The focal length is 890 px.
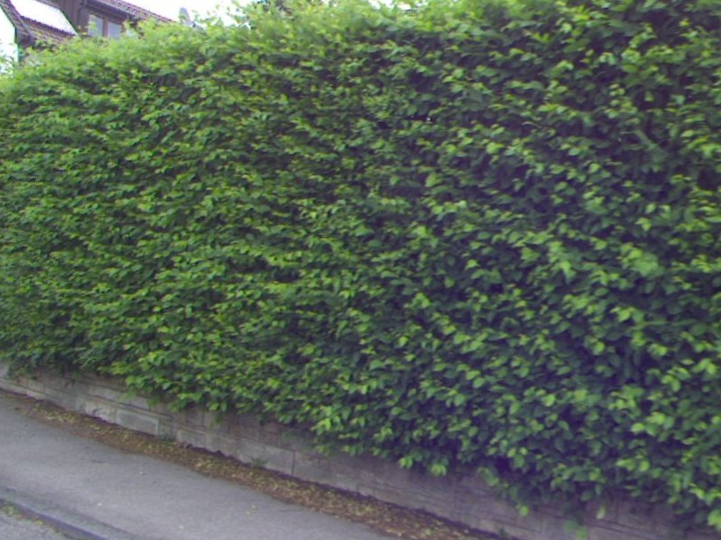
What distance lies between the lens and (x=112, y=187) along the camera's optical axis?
7587 mm

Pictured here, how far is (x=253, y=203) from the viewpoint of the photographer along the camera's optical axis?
634 centimetres

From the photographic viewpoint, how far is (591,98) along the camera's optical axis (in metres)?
4.81

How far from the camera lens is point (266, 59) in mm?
6495

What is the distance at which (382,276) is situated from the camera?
221 inches

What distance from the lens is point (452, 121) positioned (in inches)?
214

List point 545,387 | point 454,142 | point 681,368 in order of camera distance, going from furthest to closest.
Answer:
point 454,142, point 545,387, point 681,368

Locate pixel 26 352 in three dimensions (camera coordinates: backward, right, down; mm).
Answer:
(-8872, -3058, 755)

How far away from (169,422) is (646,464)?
456 centimetres

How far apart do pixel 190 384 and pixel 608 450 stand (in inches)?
138

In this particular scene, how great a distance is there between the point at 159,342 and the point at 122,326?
0.42 metres

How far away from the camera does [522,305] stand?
4.97 metres

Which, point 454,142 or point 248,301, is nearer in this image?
point 454,142

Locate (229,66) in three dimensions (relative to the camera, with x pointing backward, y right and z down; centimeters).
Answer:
(-675, -92, -141)

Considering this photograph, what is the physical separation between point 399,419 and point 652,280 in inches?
78.5

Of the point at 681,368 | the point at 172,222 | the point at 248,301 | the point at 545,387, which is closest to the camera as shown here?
the point at 681,368

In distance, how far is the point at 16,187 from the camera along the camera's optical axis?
8404 millimetres

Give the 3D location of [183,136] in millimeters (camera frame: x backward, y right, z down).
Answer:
(-7014, -1291, -954)

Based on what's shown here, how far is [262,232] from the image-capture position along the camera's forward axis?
6.12 meters

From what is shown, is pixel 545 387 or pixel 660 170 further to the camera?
pixel 545 387

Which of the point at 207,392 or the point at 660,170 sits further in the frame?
the point at 207,392

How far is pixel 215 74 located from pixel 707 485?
4.54 meters

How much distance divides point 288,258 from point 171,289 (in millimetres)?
1194
